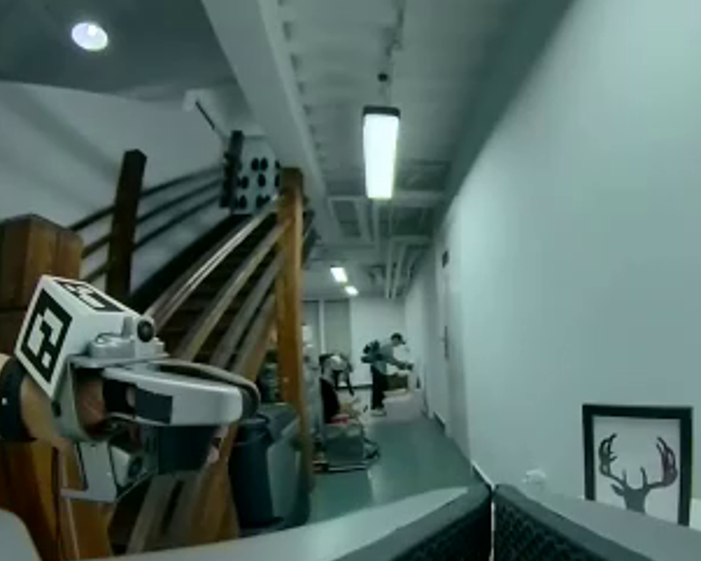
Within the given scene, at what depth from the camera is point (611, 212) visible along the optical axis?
2.458 feet

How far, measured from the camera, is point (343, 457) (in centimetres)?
281.4

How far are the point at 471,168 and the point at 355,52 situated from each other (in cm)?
104.3

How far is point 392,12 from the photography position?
1583 mm

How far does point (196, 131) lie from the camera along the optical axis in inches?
159.40

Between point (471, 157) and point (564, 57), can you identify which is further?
point (471, 157)

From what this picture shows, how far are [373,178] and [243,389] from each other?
2610mm

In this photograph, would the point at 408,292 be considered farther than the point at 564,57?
Yes

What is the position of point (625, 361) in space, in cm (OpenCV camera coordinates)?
(66.8, 20.1, 67.4)

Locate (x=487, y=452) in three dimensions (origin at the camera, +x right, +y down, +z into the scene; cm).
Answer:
(81.1, 111.3, 196.7)

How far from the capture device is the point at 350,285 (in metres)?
4.07

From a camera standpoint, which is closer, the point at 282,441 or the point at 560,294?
the point at 560,294

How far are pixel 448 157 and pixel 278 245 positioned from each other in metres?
1.60

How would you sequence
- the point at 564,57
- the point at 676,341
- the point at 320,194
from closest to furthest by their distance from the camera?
the point at 676,341 < the point at 564,57 < the point at 320,194

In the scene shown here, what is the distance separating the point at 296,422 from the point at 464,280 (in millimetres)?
1510

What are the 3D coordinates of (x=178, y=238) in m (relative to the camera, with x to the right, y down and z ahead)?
(-1.739, -0.425, 3.706)

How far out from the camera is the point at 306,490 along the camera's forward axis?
2211 mm

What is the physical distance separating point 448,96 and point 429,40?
0.52m

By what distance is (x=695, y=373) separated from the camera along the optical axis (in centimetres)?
44.0

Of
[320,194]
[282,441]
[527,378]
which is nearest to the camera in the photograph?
[527,378]

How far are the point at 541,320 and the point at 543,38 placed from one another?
1.16m

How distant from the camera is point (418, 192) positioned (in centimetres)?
332.3

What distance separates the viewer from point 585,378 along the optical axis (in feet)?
2.83
